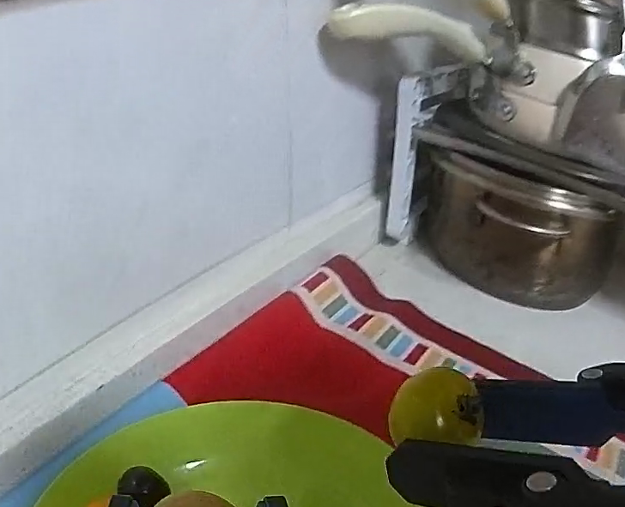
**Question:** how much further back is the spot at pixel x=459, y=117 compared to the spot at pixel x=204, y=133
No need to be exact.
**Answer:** 155 mm

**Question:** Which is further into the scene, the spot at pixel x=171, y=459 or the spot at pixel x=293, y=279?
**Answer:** the spot at pixel x=293, y=279

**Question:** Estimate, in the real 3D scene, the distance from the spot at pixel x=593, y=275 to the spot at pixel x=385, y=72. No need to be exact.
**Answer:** 262 mm

